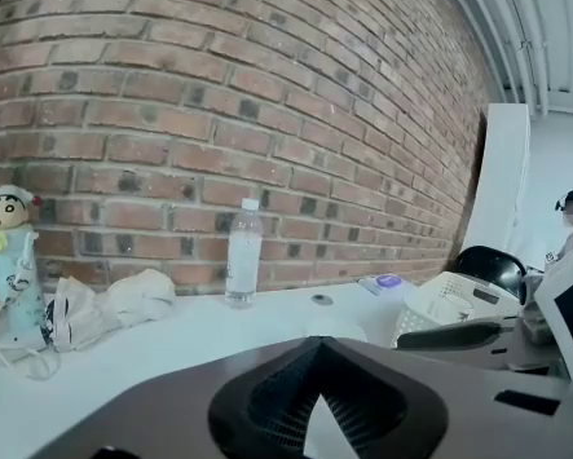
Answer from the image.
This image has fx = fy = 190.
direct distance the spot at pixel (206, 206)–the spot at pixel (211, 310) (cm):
20.8
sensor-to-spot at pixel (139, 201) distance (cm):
32.7
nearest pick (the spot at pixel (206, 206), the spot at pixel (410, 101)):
spot at pixel (206, 206)
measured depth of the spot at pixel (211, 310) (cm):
36.9
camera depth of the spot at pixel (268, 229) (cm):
45.0
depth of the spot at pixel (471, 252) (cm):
81.7
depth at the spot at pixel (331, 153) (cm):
46.7
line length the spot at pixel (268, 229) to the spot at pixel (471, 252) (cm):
115.5
